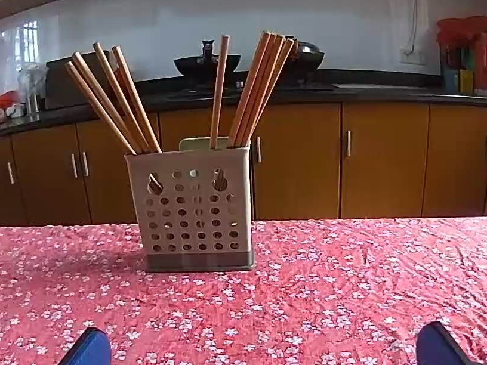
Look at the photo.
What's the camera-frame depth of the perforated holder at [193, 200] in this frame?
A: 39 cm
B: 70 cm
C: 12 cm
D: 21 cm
A
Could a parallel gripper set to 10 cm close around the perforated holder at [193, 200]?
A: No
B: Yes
A
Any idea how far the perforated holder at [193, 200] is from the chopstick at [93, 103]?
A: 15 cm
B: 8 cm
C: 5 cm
A
